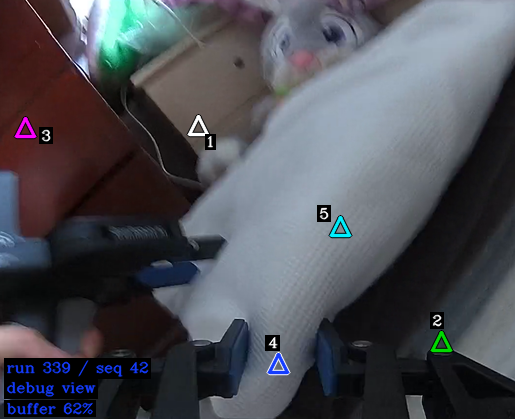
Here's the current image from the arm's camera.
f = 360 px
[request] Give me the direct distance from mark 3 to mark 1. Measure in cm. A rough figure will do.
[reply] 37 cm
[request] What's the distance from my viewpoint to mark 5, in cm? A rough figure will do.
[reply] 13 cm
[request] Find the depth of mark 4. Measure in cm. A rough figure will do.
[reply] 12 cm
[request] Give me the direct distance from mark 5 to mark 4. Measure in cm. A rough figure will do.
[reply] 5 cm
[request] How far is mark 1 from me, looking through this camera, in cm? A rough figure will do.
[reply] 71 cm
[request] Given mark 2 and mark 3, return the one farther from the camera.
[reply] Mark 3
